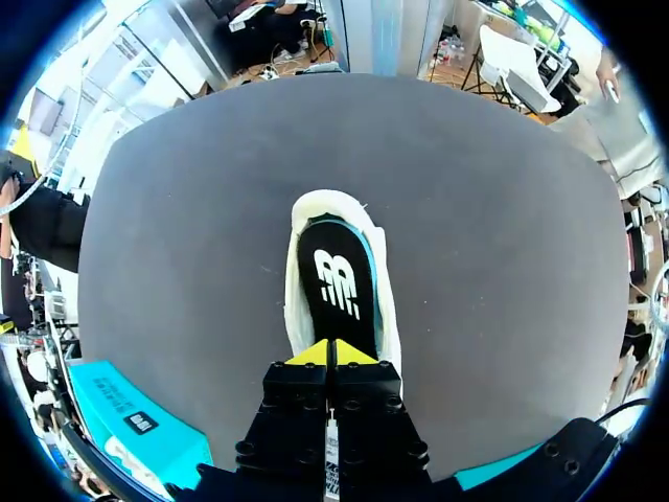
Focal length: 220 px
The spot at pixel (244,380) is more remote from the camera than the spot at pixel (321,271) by 8.0 cm.
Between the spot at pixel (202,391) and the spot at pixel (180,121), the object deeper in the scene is the spot at pixel (180,121).
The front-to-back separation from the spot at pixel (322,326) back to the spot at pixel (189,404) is 7.8 cm.
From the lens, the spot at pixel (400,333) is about 22.6 cm away.
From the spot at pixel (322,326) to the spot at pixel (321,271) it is 4.3 cm.
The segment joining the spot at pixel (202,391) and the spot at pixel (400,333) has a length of 29.6 cm.
